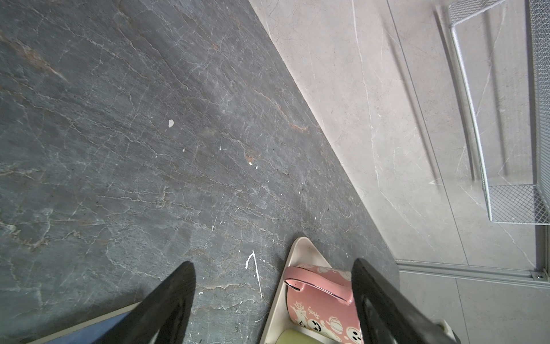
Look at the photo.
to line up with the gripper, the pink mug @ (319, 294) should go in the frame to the left.
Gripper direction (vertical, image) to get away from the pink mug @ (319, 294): up.
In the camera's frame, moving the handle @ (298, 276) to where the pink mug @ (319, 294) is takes 3cm to the right, 2cm down and 0cm forward.
